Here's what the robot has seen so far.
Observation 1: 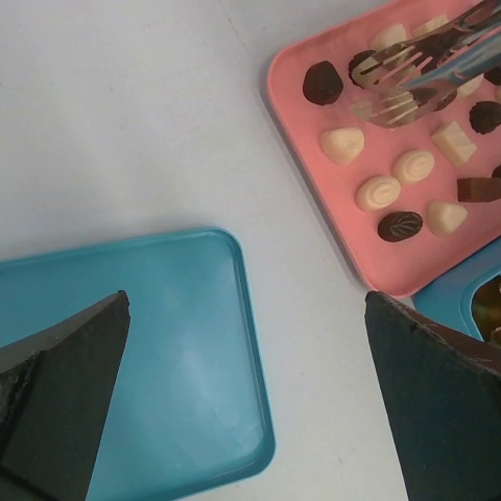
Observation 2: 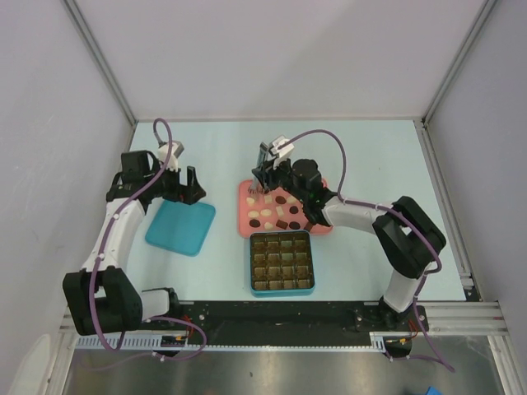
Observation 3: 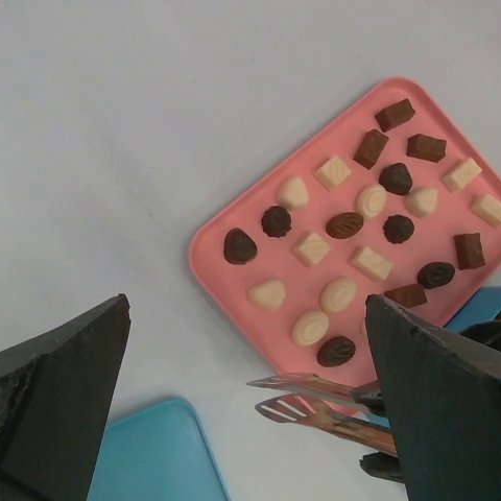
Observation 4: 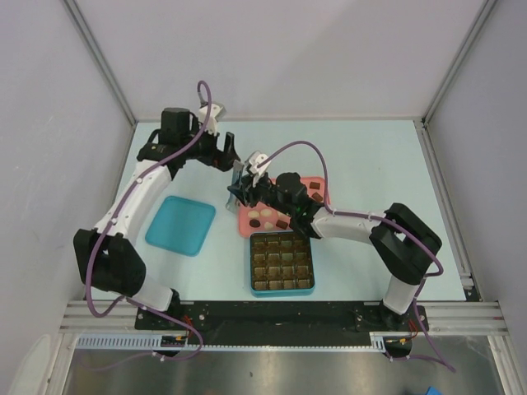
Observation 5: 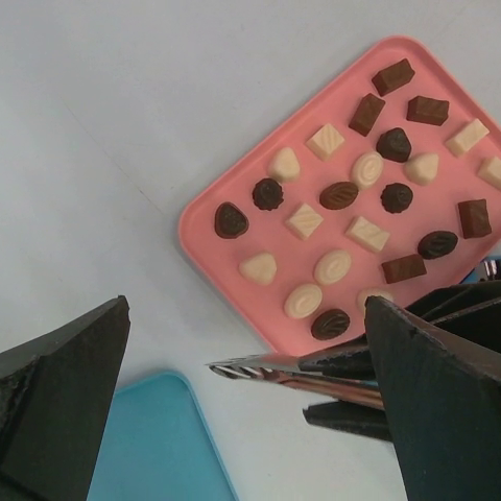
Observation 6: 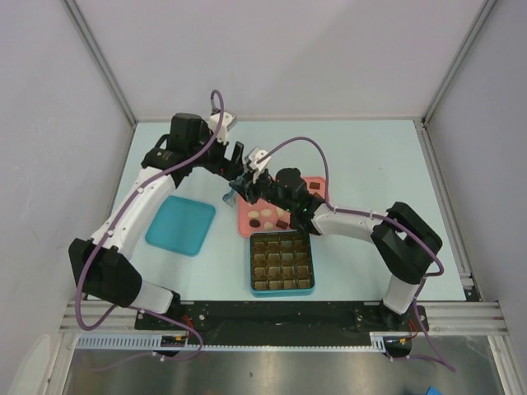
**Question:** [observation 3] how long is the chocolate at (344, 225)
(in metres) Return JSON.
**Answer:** {"answer_m": 0.04}

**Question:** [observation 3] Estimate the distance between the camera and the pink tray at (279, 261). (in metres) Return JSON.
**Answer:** {"answer_m": 0.38}

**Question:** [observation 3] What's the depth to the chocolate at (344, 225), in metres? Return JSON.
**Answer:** {"answer_m": 0.39}

